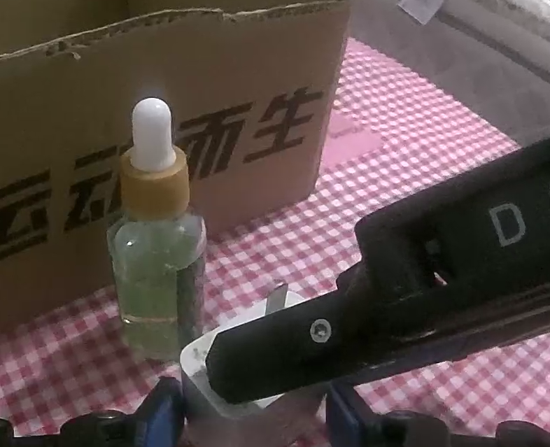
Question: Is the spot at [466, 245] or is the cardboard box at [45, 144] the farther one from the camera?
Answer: The cardboard box at [45, 144]

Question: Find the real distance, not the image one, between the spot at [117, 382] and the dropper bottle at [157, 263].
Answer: 0.053 m

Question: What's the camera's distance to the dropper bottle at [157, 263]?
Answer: 0.153 m

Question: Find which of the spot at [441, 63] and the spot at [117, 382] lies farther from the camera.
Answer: The spot at [441, 63]

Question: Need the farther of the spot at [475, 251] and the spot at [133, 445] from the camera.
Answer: The spot at [133, 445]

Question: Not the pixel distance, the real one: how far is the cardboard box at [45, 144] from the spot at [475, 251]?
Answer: 0.127 m

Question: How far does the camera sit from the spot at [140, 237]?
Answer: 0.150 m

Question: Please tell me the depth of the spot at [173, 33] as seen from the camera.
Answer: 0.152 m

